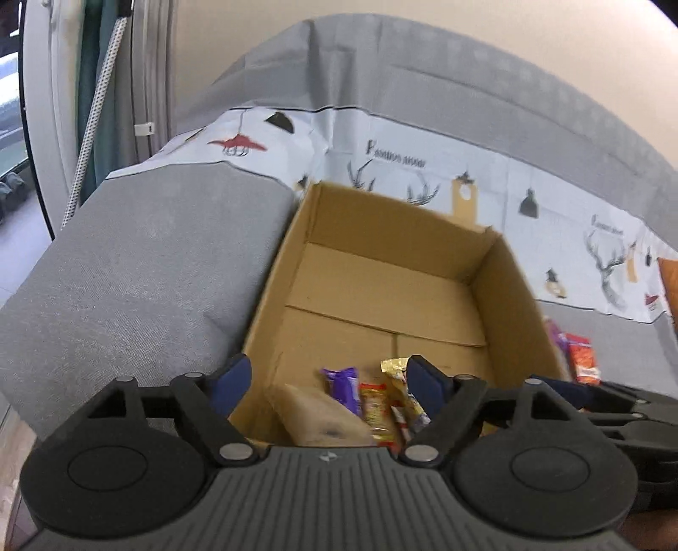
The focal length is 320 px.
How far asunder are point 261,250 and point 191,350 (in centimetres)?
12.1

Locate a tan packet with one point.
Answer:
(322,418)

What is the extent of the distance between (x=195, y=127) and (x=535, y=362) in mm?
686

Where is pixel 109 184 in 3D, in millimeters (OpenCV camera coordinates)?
(-244, -111, 273)

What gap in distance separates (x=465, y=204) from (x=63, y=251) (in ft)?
2.085

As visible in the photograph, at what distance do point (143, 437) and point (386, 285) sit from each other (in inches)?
15.36

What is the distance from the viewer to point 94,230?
0.684 ft

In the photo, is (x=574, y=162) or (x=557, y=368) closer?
(x=557, y=368)

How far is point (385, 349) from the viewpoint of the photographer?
1.156 feet

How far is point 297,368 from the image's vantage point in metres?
0.311

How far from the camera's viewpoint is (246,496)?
0.045 m

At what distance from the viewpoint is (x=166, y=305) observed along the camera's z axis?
0.601 feet

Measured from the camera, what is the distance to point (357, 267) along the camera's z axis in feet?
1.447

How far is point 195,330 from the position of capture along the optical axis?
0.612ft

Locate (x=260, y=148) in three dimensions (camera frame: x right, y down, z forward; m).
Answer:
(-0.092, -0.180, 0.383)

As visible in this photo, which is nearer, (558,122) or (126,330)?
(126,330)

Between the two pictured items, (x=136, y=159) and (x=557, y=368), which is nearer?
(x=557, y=368)

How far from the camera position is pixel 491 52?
1.592 feet
